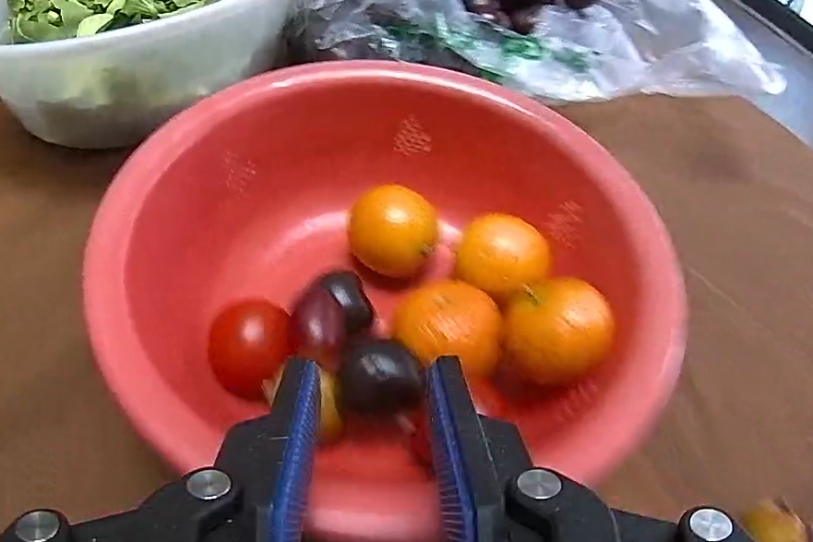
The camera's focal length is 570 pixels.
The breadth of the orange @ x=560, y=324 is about 3.7 centimetres.
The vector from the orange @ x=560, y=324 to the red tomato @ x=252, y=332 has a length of 9.9 centimetres.
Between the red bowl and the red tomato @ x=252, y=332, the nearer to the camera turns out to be the red tomato.
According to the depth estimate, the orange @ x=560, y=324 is 16.9 centimetres from the camera.
